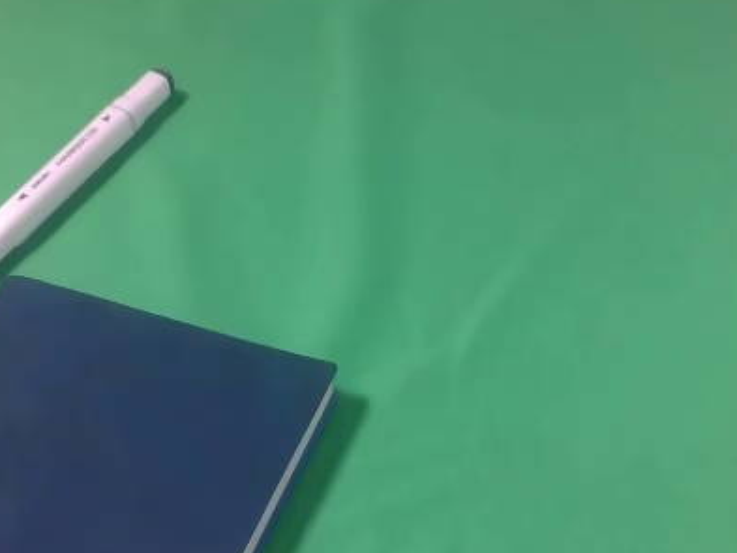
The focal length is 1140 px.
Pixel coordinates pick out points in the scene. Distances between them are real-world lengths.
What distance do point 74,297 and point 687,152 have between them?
0.291 meters

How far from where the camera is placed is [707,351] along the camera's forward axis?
1.540 ft

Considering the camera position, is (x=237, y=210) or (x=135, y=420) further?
(x=237, y=210)

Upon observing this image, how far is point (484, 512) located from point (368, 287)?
12.1cm

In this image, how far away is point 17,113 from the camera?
0.585m

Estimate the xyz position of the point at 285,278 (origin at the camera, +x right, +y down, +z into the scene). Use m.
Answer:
(-0.036, 0.001, 0.502)

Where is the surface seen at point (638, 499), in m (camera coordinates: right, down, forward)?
(0.099, 0.082, 0.423)

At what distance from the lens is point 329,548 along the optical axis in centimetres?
41.1

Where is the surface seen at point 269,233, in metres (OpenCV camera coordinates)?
(-0.045, -0.020, 0.522)

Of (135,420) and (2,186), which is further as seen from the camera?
(2,186)

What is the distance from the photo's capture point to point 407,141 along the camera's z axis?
1.847 feet

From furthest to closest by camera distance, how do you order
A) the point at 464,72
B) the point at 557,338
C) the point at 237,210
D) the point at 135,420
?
the point at 464,72 > the point at 237,210 > the point at 557,338 > the point at 135,420

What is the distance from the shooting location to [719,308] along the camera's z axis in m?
0.485

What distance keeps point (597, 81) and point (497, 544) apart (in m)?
0.272

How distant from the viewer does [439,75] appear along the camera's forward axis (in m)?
0.597

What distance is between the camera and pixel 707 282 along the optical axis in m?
0.495

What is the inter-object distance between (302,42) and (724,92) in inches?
8.53

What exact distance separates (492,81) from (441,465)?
0.772ft

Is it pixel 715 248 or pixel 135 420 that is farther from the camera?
pixel 715 248

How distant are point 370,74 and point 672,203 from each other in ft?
0.557

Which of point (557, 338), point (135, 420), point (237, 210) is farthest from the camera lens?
point (237, 210)

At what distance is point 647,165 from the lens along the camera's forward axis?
1.791 feet

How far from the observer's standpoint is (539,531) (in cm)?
41.4
